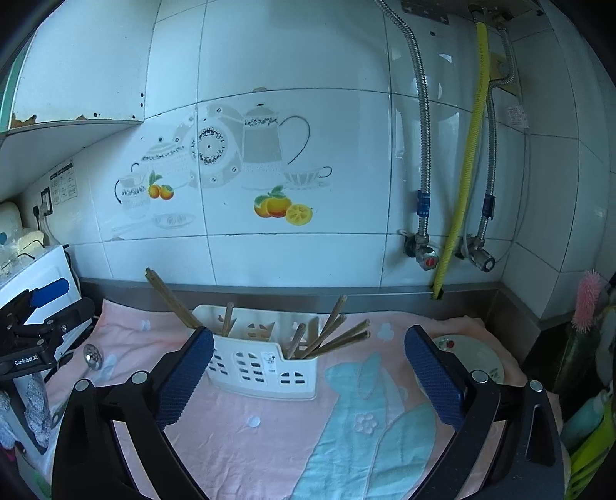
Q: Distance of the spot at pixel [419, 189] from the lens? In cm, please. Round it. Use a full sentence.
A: The spot at pixel [419, 189] is at a depth of 36cm.
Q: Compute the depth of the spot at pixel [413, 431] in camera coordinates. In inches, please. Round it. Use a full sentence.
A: The range from the camera to the spot at pixel [413, 431] is 10in.
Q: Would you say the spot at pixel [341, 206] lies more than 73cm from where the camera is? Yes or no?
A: No
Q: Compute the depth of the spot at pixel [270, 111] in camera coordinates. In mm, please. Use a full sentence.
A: The depth of the spot at pixel [270, 111] is 320mm.
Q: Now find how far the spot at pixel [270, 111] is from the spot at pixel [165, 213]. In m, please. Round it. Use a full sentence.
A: The spot at pixel [270, 111] lies at a distance from the spot at pixel [165, 213] of about 0.27m.
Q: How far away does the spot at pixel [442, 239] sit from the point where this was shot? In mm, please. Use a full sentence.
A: The camera sees the spot at pixel [442, 239] at a depth of 398mm.
